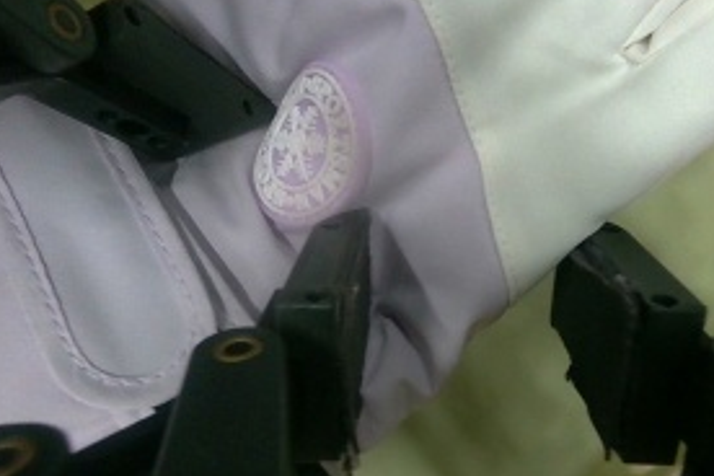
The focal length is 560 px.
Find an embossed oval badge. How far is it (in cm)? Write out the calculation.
Location: (311, 169)
Endpoints: (282, 225), (351, 87)
Size in pixels = sqrt((351 - 282)^2 + (225 - 87)^2) = 154 px
Physical size: about 2.4 cm
Distance = focal length * physical size / size in pixels = 560 * 2.4 / 154 = 8.7 cm
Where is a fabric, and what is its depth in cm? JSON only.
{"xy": [503, 65], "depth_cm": 8.0}
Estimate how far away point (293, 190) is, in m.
0.087
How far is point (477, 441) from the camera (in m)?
0.145
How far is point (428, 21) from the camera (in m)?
0.079
